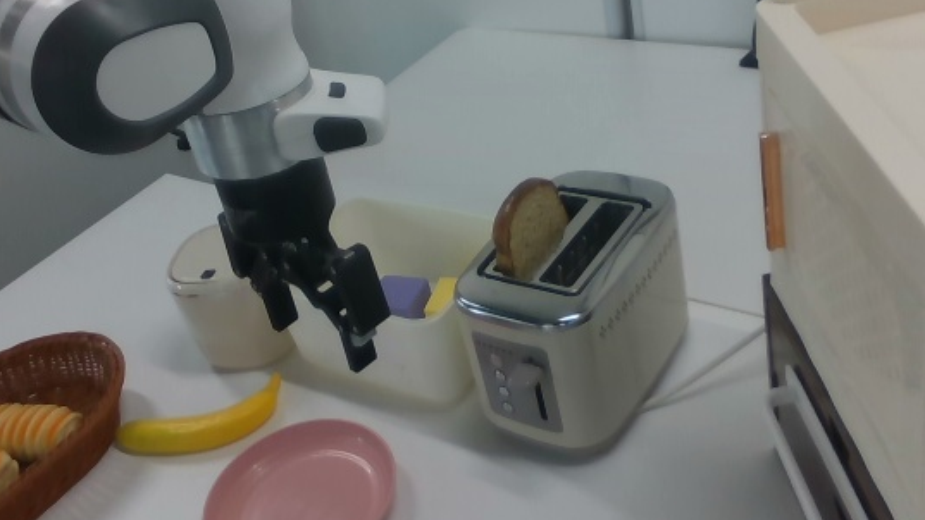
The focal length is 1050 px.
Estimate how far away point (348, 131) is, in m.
0.65
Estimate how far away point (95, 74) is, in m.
0.54
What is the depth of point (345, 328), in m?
0.72
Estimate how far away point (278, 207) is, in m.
0.68
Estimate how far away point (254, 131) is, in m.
0.64
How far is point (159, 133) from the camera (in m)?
0.59
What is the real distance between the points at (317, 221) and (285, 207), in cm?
2.8
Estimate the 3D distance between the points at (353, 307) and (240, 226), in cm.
9.2
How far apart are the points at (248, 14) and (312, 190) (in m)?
0.13
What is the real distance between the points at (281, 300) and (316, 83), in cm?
20.0
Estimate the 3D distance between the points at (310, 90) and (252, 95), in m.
0.04
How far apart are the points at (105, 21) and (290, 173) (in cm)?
17.1
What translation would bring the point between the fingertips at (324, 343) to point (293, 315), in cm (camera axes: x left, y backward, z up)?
2.7, -3.0, 1.8
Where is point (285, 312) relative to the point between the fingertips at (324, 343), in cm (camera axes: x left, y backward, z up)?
3.3, -2.3, 2.1
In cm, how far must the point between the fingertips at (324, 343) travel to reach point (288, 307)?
4.6
